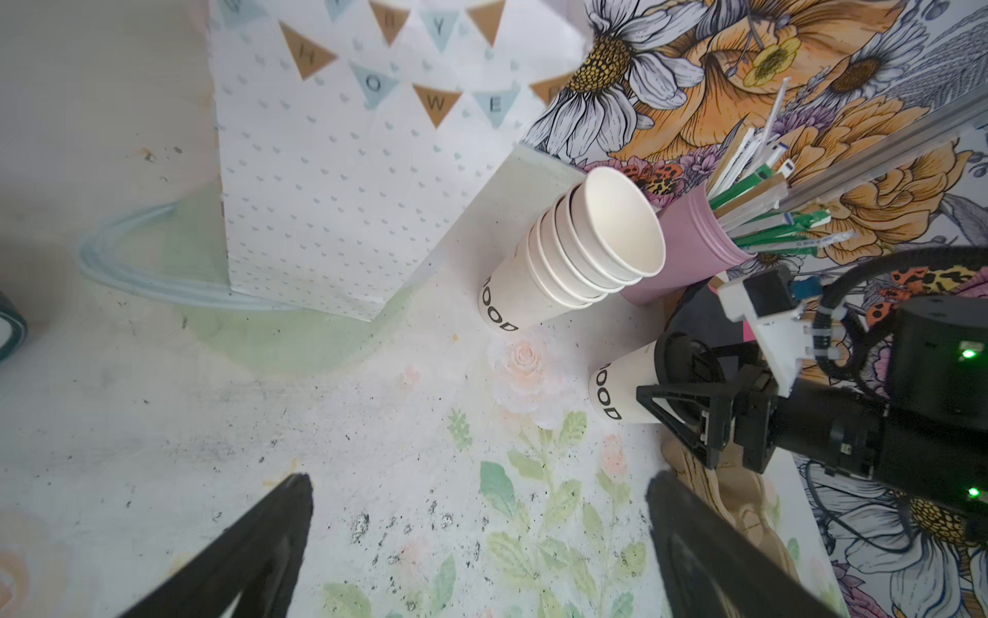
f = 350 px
(1) Which direction, left or right, aligns the end effector with the small white paper cup at (x=615, y=380)?
Solution: right
(2) Determine if the end effector, advanced 4 inches along its pointing direction, would still be short of the small white paper cup at (x=615, y=380). True or false?
Solution: true
